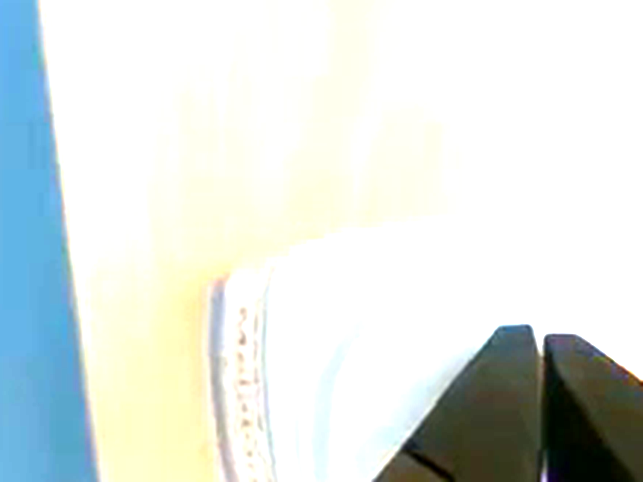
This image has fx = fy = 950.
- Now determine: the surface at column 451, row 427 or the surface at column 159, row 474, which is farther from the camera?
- The surface at column 159, row 474 is deeper.
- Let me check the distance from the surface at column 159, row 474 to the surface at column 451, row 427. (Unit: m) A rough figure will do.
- About 0.10 m.
